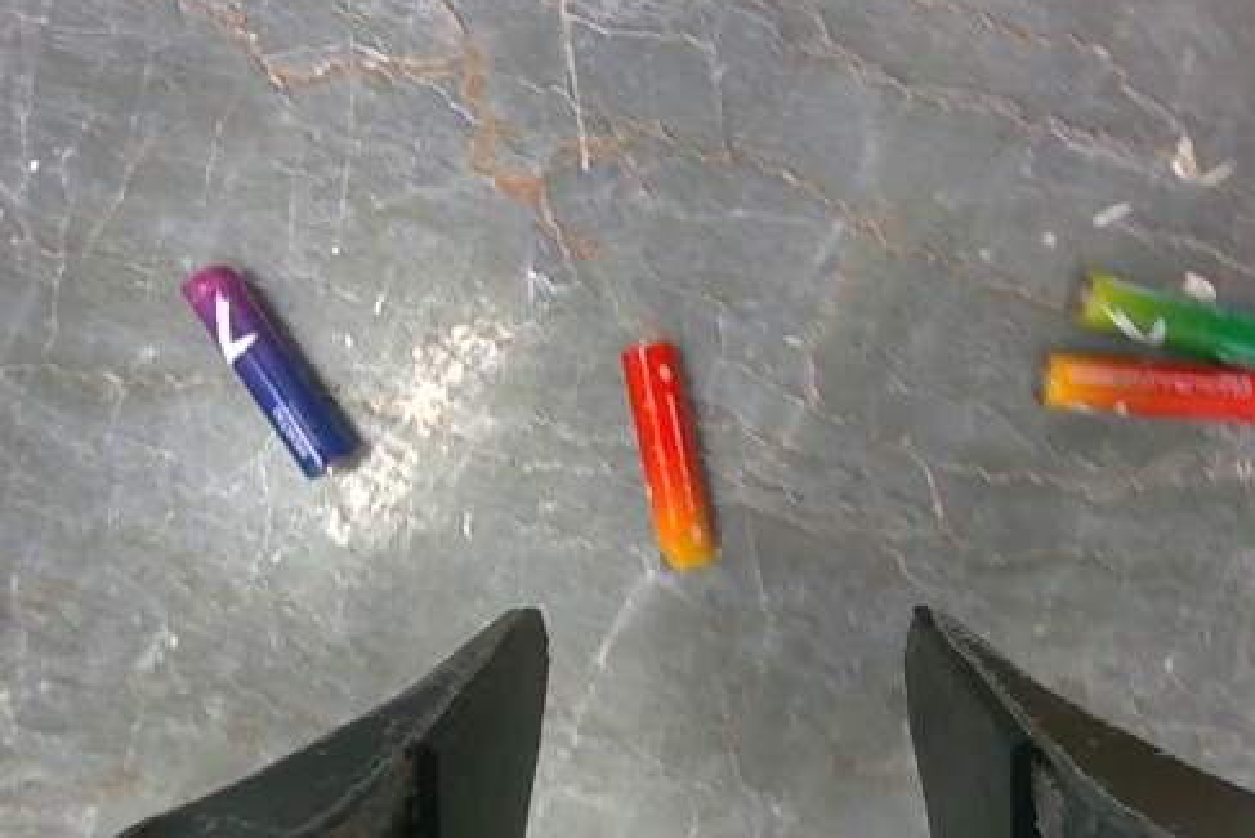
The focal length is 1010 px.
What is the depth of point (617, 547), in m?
0.201
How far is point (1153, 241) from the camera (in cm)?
19.7
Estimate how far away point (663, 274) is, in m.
0.196
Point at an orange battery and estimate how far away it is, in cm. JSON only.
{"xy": [666, 429], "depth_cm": 19.0}
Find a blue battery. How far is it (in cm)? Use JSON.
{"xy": [305, 419], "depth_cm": 18.9}
